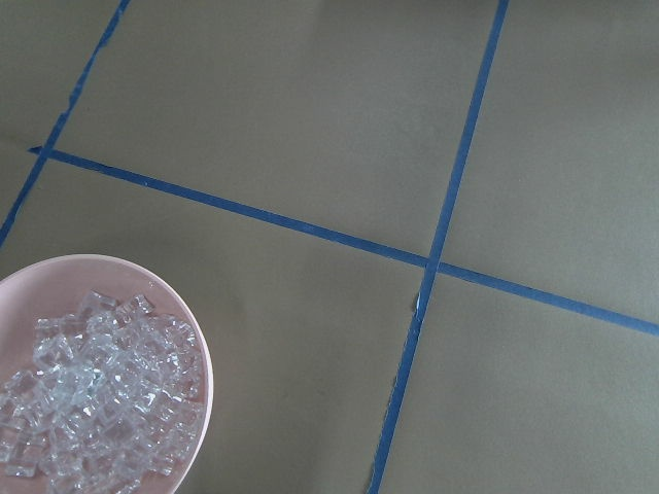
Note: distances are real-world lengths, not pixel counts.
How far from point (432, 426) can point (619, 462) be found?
155mm

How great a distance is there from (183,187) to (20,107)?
0.673 ft

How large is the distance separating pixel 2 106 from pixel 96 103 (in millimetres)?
101

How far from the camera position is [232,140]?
48.1 centimetres

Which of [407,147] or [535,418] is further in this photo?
[407,147]

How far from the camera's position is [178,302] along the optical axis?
1.123 ft

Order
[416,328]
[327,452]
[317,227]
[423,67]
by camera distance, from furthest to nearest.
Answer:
1. [423,67]
2. [317,227]
3. [416,328]
4. [327,452]

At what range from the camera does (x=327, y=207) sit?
459 millimetres

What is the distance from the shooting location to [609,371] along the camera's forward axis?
16.20 inches

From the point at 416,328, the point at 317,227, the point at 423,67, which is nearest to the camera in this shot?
the point at 416,328

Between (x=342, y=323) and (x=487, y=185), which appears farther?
(x=487, y=185)

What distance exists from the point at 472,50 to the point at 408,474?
16.50 inches

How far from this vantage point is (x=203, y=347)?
1.114 ft

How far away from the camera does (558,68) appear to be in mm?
494

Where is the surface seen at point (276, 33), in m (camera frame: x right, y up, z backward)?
(-0.059, 0.230, -0.515)

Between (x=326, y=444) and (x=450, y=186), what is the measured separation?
0.857ft

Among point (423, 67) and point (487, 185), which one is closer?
point (487, 185)

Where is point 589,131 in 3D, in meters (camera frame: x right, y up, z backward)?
(0.258, 0.114, -0.473)

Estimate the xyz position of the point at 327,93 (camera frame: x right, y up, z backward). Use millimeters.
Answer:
(-3, 158, -493)

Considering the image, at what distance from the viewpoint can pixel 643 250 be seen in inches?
17.30

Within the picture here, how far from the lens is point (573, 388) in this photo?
0.408 metres

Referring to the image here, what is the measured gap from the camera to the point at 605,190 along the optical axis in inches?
17.96

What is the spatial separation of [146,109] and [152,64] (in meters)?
0.055
